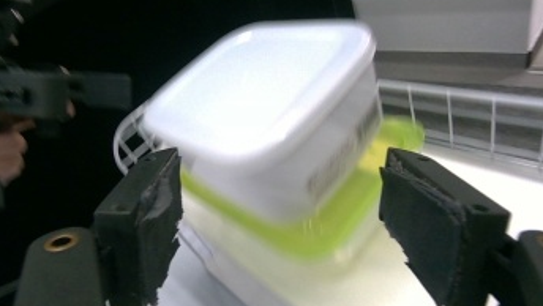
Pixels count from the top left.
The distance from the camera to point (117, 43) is 109 centimetres.
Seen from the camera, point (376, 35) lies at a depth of 181 centimetres.
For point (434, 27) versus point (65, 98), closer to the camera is point (65, 98).
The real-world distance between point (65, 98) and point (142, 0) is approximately 108 centimetres.
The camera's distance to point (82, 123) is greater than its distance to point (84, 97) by 84 centimetres.
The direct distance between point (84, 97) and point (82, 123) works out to 97 centimetres.
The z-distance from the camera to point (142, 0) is 111 centimetres.
